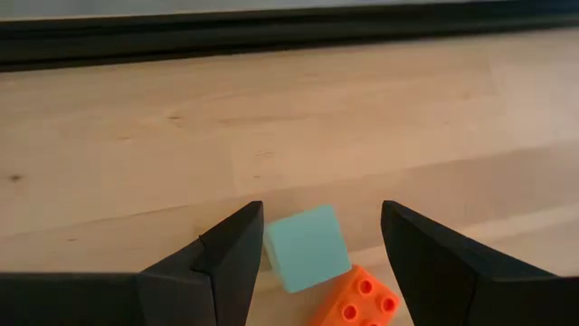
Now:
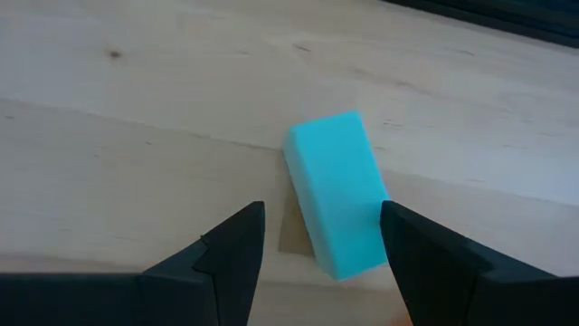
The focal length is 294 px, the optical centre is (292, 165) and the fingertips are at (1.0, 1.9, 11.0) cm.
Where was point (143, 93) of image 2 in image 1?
[52, 202]
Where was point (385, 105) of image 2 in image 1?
[255, 141]
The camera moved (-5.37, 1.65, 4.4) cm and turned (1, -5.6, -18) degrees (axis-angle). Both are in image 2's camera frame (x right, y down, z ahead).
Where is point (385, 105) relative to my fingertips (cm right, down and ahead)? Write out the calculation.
Match in image 1: (255, 141)
Lens distortion: small
With the camera's turn undone = (255, 141) rotated by (-1, 5.6, 18) degrees = (292, 140)
Parallax in x = 292 - 385 = -93 px
Pixels from centre = 292 - 292 = 0 px
Depth = (focal length * move right - pixels from centre * move ahead) / parallax = (294 * (-5.37) - 0 * 4.4) / (-93) = (-1578.78 - 0) / (-93) = -1578.78 / (-93) = 17.0 cm
Right of the camera = (x - centre x) * depth / focal length = (385 - 292) * 17.0 / 294 = 5.4 cm
Down from the camera = (y - centre y) * depth / focal length = (105 - 165) * 17.0 / 294 = -3.5 cm
From the fingertips = (right, down, depth) - fingertips = (5.4, -3.5, 17.0) - (1.0, 1.9, 11.0) = (4.4, -5.4, 6.0) cm
Would the fingertips close on that exact spot? no
